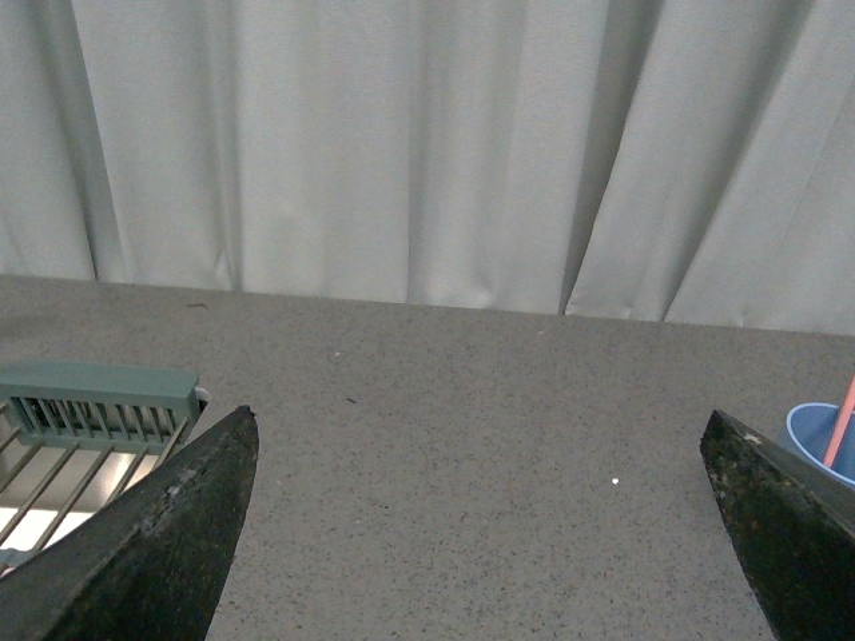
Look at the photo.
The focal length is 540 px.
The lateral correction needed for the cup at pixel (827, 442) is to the right.
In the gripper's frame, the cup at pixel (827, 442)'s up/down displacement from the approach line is 20.3 centimeters down.
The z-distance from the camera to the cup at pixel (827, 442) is 39.7 centimeters.
